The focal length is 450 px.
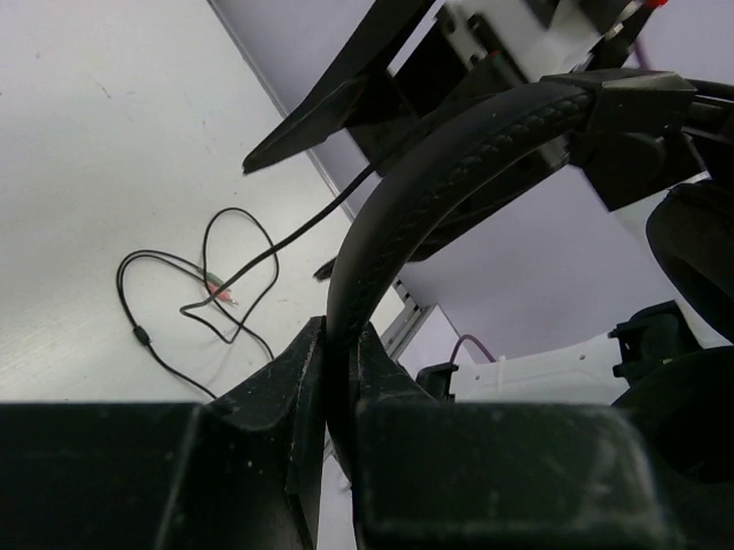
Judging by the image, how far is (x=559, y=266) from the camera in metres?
0.73

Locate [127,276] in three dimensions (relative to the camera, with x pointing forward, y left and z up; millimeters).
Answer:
(466, 240, 3)

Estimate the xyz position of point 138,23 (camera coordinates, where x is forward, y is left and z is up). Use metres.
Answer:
(0.603, 0.298, 0.347)

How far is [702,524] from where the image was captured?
5.24 inches

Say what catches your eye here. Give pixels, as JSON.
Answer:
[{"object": "band", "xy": [460, 159]}]

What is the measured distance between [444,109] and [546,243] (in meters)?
0.56

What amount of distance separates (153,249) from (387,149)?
0.34m

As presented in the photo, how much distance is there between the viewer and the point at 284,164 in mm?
710

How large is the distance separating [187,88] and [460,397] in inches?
21.63

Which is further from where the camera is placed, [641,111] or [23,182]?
[23,182]

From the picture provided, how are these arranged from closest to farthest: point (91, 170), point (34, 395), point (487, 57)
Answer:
point (487, 57) < point (34, 395) < point (91, 170)

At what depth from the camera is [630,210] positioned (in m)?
0.29

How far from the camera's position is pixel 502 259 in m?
0.77

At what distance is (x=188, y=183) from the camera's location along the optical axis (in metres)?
0.57

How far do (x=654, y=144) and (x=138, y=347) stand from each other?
458 millimetres

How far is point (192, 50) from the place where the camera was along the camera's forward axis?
0.66 meters

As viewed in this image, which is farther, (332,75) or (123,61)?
(123,61)

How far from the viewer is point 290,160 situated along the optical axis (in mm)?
726
